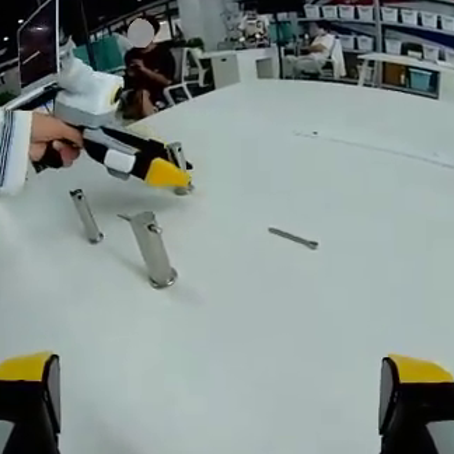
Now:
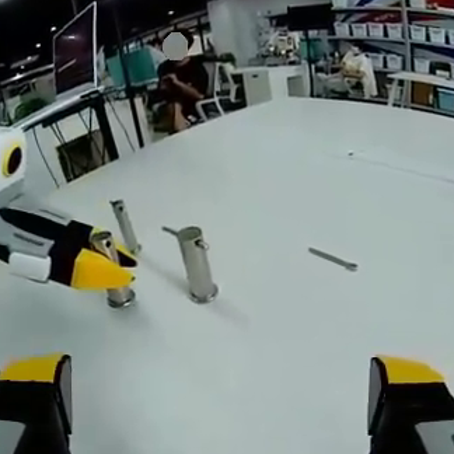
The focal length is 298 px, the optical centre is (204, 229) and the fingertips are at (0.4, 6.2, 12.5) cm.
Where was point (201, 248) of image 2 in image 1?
[154, 233]
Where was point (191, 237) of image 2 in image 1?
[144, 222]
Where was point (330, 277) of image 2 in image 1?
[290, 258]
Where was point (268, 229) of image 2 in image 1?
[228, 210]
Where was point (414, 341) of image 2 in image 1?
[384, 325]
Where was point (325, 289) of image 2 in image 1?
[285, 270]
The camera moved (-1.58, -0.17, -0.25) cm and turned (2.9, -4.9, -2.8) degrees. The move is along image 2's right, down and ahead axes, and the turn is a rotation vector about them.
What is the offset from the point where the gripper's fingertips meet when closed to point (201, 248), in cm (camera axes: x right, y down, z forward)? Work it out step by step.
Match in image 1: (154, 233)
Lens distortion: small
Corrected for the turn = (154, 233) rotated by (-2.9, 4.9, 2.8) degrees = (179, 246)
Parallax in x = 179 - 201 = -22 px
Pixels from centre = 179 - 204 = -25 px
Depth = (focal length × move right - pixels from centre × move ahead) / parallax = (298 × (-1.58) - (-25) × (-0.25)) / (-22) = (-470.84 - 6.25) / (-22) = -477.09 / (-22) = 21.7 cm
Right of the camera = (x - centre x) × depth / focal length = (201 - 204) × 21.7 / 298 = -0.2 cm
Down from the camera = (y - centre y) × depth / focal length = (248 - 229) × 21.7 / 298 = 1.4 cm
From the fingertips = (right, down, depth) - fingertips = (-0.2, 1.4, 21.7) - (0.4, 6.2, 12.5) = (-0.6, -4.8, 9.2) cm
Between the fingers? no
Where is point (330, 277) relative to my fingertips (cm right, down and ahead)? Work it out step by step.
Match in image 1: (290, 258)
Lens distortion: too large to triangulate
Depth ≈ 24.2 cm
Right of the camera ≈ 11.0 cm
Down from the camera ≈ 4.3 cm
From the fingertips = (right, down, depth) - fingertips = (11.0, 4.3, 24.2) - (0.4, 6.2, 12.5) = (10.6, -1.9, 11.7) cm
Between the fingers? no
